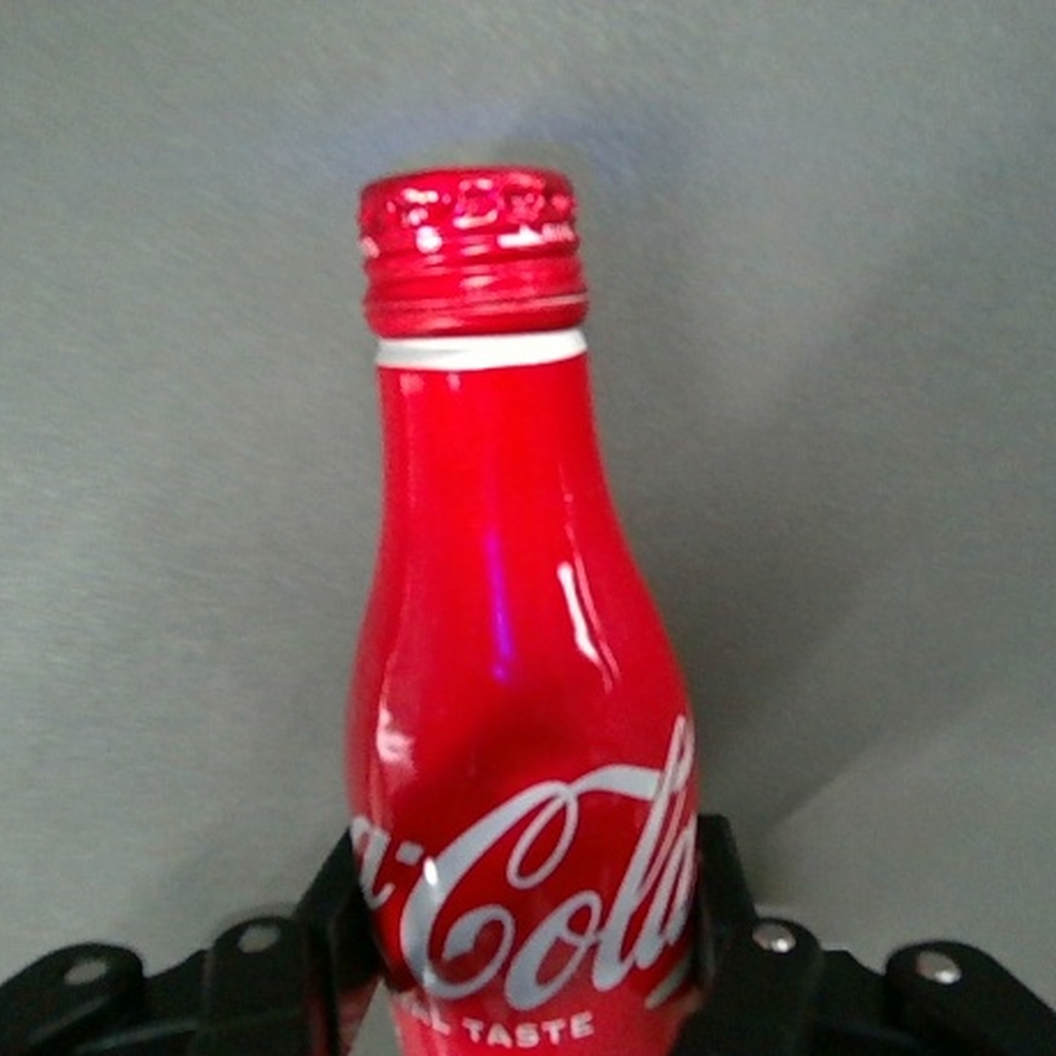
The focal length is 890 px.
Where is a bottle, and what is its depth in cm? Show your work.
Pixel: (521, 771)
Endpoints: (362, 634), (666, 634)
Size in pixels = 666 − 362 = 304 px
Physical size ≈ 4.0 cm
Depth = focal length × physical size ÷ size in pixels = 890 × 4.0 ÷ 304 = 11.7 cm
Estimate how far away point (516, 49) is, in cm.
12.5
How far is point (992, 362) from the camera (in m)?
0.142
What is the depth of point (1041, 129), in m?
0.132
